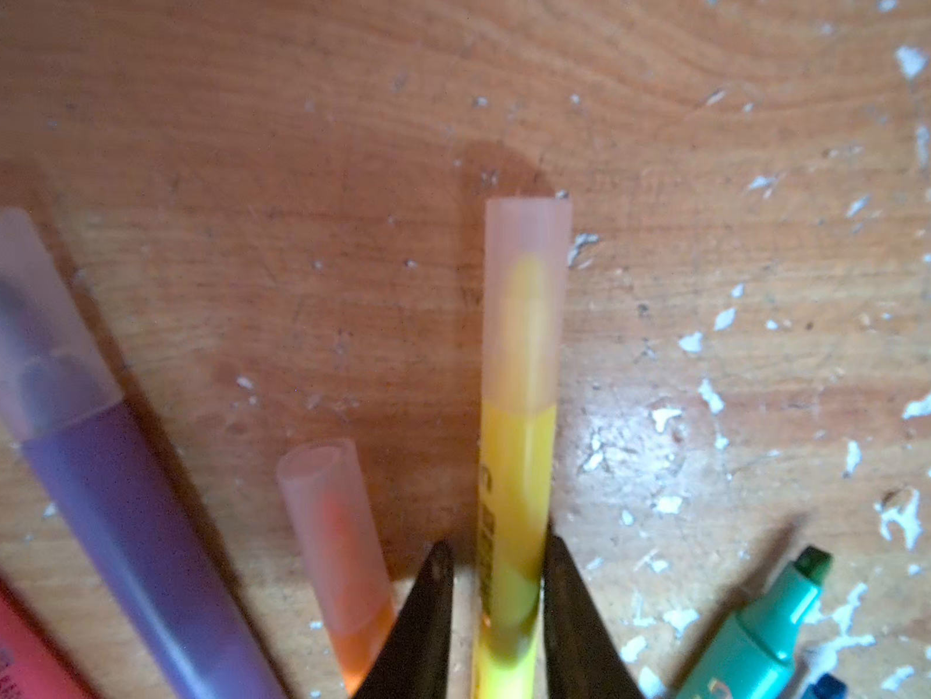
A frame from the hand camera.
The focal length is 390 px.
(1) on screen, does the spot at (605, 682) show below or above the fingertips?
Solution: In the camera image, the spot at (605, 682) is below the fingertips.
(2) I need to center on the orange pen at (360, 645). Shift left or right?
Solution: It's left for the orange pen at (360, 645).
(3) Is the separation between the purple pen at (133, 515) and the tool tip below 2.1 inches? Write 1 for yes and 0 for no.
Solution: 0
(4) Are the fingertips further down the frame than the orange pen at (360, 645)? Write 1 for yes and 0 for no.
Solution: 0.
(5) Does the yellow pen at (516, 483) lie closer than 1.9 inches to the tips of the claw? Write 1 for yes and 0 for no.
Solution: 1
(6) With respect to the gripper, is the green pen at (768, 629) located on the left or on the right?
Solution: right
